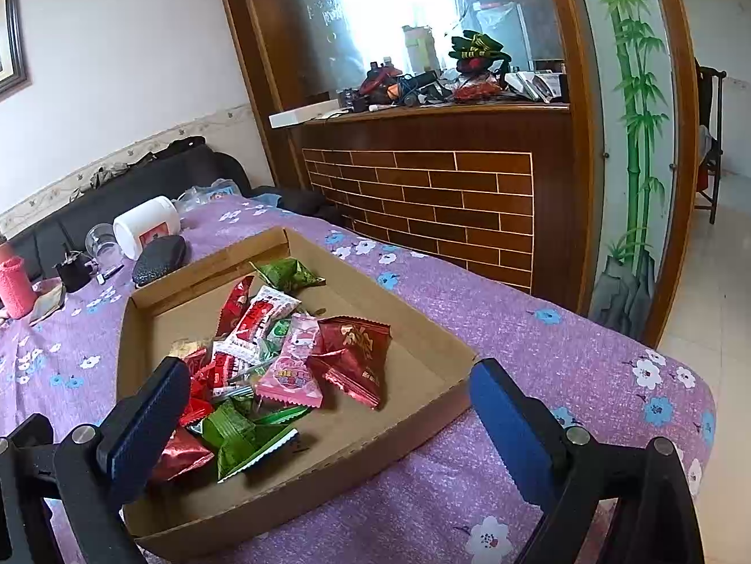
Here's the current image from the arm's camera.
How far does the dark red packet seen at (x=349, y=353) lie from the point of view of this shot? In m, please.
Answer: 0.212
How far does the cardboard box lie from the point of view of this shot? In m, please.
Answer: 0.213
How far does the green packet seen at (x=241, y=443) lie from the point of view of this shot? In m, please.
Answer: 0.167
